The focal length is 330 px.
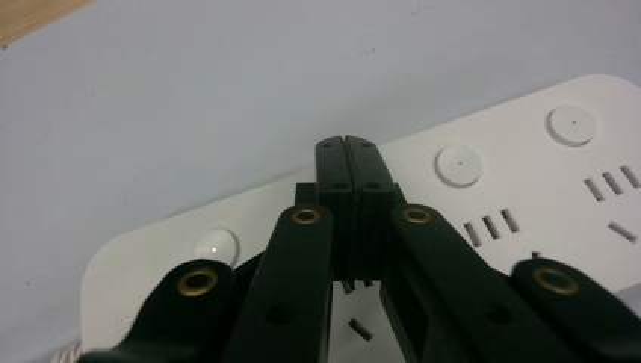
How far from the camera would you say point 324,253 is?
0.064 metres

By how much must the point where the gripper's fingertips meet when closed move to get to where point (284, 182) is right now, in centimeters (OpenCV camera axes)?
(-1.7, 0.5, 0.6)

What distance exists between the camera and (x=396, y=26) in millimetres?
176

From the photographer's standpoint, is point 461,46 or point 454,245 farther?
point 461,46

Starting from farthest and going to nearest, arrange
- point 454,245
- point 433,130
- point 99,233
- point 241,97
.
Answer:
point 241,97 → point 99,233 → point 433,130 → point 454,245

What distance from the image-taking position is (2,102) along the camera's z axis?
179 millimetres

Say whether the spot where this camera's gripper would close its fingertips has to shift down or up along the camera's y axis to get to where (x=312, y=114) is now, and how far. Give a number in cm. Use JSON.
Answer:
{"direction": "up", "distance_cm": 2.8}

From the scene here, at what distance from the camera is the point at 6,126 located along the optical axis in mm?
173

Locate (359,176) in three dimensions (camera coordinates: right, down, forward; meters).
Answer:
(0.010, -0.001, 0.087)

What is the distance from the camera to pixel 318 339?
0.046 meters

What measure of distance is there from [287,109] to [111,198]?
92 millimetres

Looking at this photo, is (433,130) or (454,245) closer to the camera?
(454,245)

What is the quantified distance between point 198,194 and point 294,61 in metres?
0.084

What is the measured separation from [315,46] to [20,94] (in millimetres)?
165

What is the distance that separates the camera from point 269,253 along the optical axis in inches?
2.50

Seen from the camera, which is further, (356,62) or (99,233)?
(356,62)

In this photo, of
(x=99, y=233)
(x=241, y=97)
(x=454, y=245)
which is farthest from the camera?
(x=241, y=97)

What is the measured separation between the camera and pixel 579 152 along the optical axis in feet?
0.363

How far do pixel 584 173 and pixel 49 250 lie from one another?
21.3 cm

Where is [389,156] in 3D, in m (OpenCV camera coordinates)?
(0.024, -0.009, 0.115)

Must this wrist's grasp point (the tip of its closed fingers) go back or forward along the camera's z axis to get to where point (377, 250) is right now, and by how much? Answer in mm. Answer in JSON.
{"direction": "back", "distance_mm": 24}

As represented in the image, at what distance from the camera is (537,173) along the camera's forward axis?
109mm

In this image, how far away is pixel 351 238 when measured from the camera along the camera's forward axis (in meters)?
0.084

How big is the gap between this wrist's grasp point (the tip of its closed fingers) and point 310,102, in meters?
0.065

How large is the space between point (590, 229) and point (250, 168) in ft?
0.420

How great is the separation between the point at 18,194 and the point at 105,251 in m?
0.088

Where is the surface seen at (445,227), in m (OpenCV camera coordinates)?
(0.027, 0.010, 0.071)
